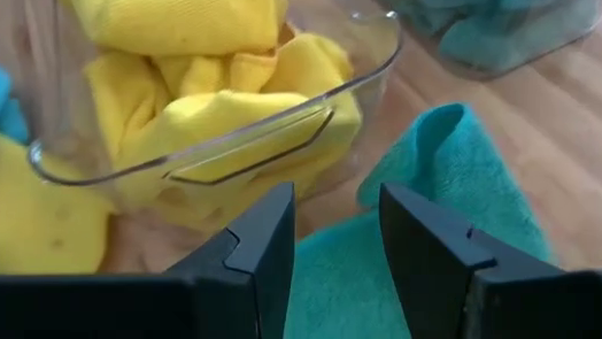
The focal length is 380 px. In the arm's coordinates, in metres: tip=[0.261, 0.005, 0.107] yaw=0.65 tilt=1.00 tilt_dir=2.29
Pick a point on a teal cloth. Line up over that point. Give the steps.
Teal cloth: pixel (444, 160)
Where the gripper would land: (350, 300)
Gap right in the picture ≈ 0.055 m
Gap up in the picture ≈ 0.060 m
Picture right, in the arm's axes = (cos(yaw), sin(yaw)) = (cos(0.65), sin(0.65)) = (0.796, 0.605)
Picture up, in the arm's axes = (-sin(yaw), cos(yaw)) = (-0.605, 0.796)
Move = gap right × picture right + gap up × picture up = 0.055 × (0.796, 0.605) + 0.060 × (-0.605, 0.796) = (0.007, 0.081) m
New position = tip + move = (0.261, 0.005) + (0.007, 0.081) = (0.268, 0.086) m
Distance to move = √(0.007² + 0.081²) = 0.081 m
Lined up before the move (within 0.02 m)? 0.081 ≥ 0.02, so no
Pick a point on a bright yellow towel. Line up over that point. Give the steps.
Bright yellow towel: pixel (38, 229)
Where the gripper would land: (350, 300)
Gap right in the picture ≈ -0.197 m
Gap up in the picture ≈ 0.043 m
Picture right, in the arm's axes = (cos(yaw), sin(yaw)) = (cos(0.65), sin(0.65)) = (0.796, 0.605)
Picture up, in the arm's axes = (-sin(yaw), cos(yaw)) = (-0.605, 0.796)
Move = gap right × picture right + gap up × picture up = -0.197 × (0.796, 0.605) + 0.043 × (-0.605, 0.796) = (-0.183, -0.085) m
New position = tip + move = (0.261, 0.005) + (-0.183, -0.085) = (0.078, -0.080) m
Distance to move = √((-0.183)² + (-0.085)²) = 0.202 m
Lined up before the move (within 0.02 m)? 0.202 ≥ 0.02, so no
